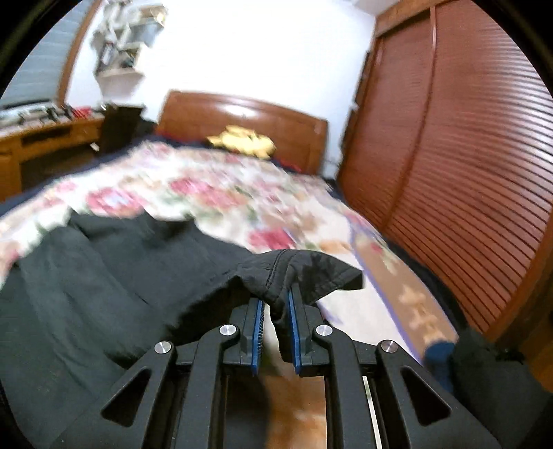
### Report the point-to-point distance between the surface at <274, 86> and the surface at <152, 124>.
Approximately 1.05 m.

### Report the point-to-point distance between the surface at <254, 302> and the surface at <369, 298>.
Approximately 0.46 m.

### Report the point-to-point distance between the surface at <161, 94> and the surface at <242, 121>.
Approximately 0.80 m.

### closer one? the surface at <434, 369> / the surface at <254, 302>
The surface at <254, 302> is the nearer one.

### Depth to the surface at <152, 124>, please.
That's 1.42 m.

